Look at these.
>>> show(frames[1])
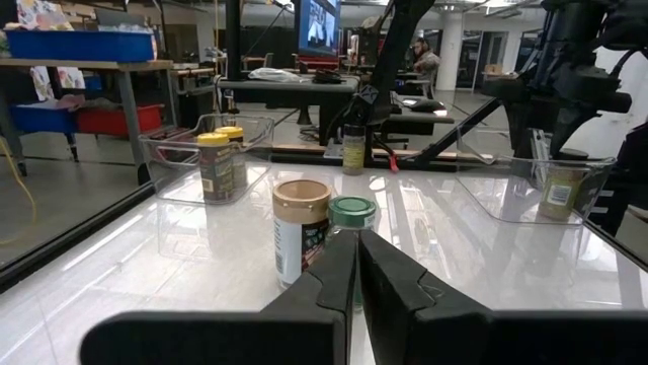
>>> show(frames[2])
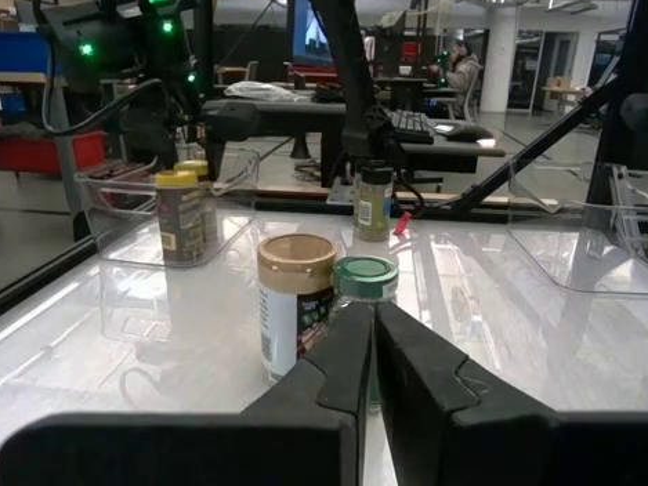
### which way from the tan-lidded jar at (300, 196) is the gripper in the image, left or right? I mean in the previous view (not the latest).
right

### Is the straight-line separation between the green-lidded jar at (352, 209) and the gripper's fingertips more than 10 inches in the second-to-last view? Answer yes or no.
no

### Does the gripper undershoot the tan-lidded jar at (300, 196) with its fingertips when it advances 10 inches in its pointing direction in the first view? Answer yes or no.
no

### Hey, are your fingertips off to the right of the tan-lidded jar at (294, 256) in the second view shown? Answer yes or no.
yes

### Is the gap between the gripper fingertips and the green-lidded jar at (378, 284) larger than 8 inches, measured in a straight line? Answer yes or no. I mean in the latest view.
no

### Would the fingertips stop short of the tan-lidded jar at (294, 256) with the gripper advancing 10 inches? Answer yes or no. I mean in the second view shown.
no

